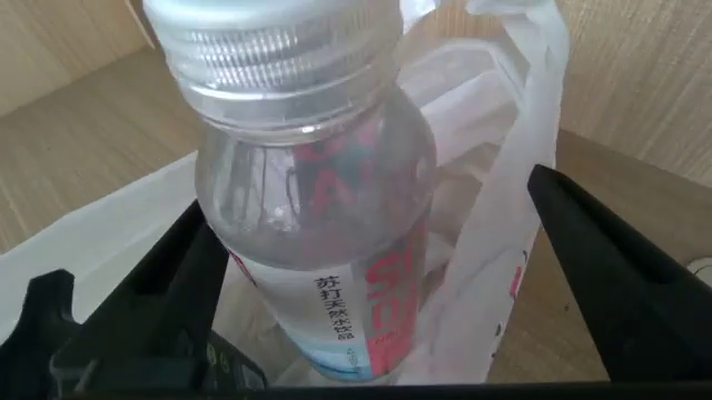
(1) Estimate the true distance between the point at (x=13, y=186) and the point at (x=72, y=250). [cm]
Solution: 21.4
(2) distance from camera to the point at (x=72, y=250)? [cm]
Solution: 17.3
(3) Say whether the point at (x=607, y=151) is located less than 20cm from the camera that shot this.
Solution: Nope.
